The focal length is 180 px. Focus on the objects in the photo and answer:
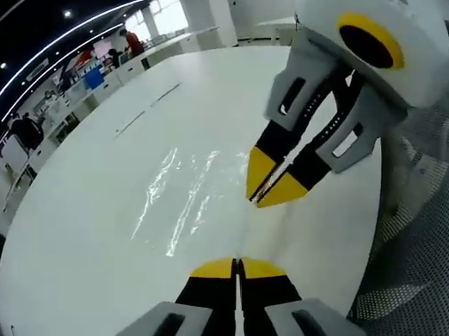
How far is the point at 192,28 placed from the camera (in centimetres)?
311.0

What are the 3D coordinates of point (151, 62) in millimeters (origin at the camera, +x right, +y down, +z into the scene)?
(-1190, -1708, 2424)

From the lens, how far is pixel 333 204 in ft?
0.599

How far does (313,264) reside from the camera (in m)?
0.149

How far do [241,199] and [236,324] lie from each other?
147 millimetres

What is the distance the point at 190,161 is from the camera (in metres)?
0.292

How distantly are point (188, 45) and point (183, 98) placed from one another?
270.4cm

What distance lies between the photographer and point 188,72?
631 mm

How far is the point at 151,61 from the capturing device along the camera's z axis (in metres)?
2.391

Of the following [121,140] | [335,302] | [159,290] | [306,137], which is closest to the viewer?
[335,302]

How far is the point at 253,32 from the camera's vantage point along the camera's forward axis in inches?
137.80

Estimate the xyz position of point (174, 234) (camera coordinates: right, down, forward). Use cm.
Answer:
(-6.5, 8.3, 21.5)

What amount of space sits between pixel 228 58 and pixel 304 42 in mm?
666

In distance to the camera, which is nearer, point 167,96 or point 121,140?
point 121,140

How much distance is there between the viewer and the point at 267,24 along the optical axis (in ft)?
5.123

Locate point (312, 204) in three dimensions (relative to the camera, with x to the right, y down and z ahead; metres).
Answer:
(0.102, 0.041, 0.191)

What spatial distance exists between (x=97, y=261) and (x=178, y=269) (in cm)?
15.8

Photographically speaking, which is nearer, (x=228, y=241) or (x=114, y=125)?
(x=228, y=241)

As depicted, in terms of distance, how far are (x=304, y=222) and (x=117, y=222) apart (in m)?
0.275

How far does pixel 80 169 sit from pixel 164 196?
376mm

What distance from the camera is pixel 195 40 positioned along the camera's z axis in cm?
250.9

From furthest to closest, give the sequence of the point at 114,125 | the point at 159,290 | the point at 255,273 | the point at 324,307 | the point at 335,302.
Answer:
the point at 114,125
the point at 159,290
the point at 335,302
the point at 255,273
the point at 324,307
